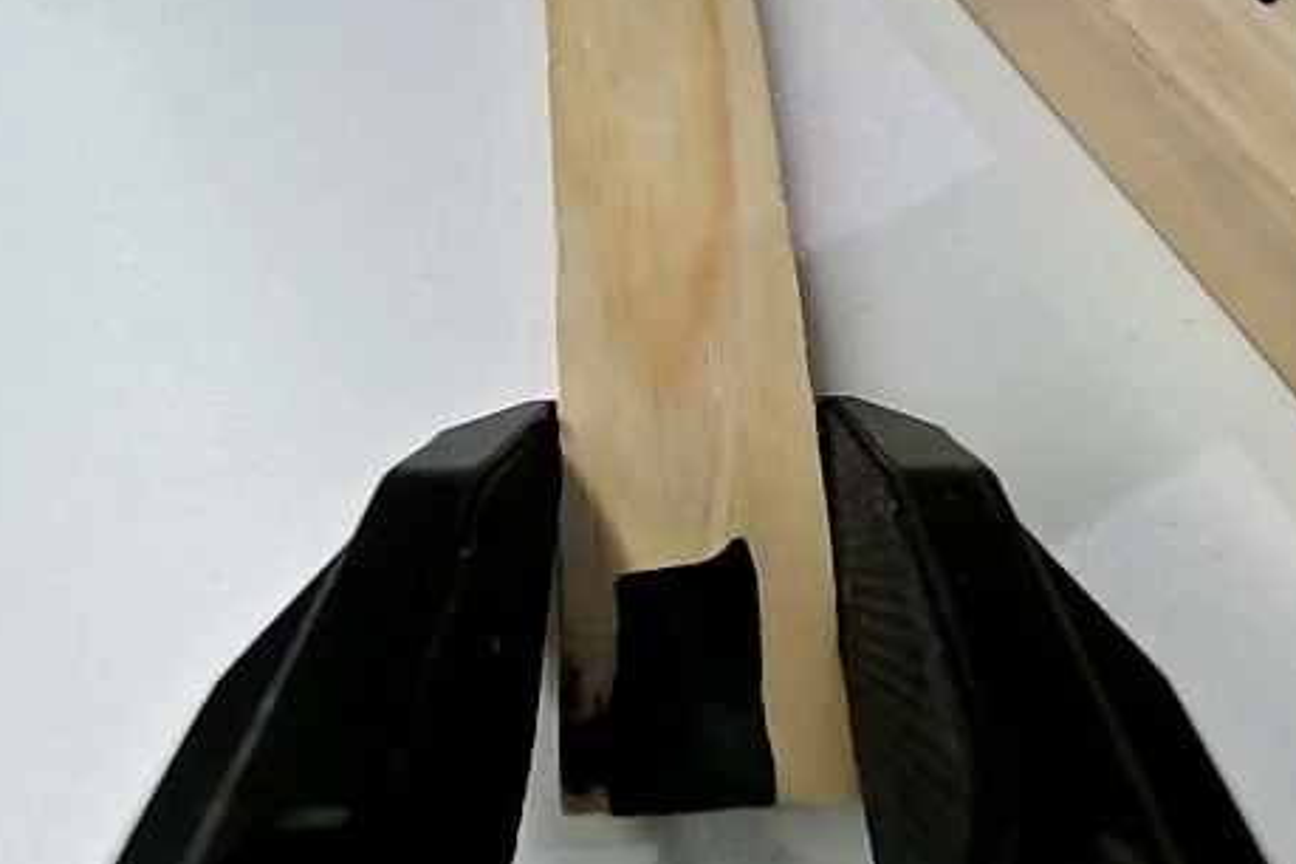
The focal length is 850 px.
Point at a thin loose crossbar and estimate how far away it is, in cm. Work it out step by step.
Pixel: (670, 184)
Opposite edges: (558, 268), (794, 253)
Size in pixels = sqrt((794 - 558)^2 + (268 - 253)^2) = 236 px
Real size ≈ 2.8 cm
Distance from the camera = focal length * real size / size in pixels = 850 * 2.8 / 236 = 10.1 cm
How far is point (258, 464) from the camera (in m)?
0.11
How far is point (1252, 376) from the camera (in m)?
0.11
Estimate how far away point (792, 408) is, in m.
0.09
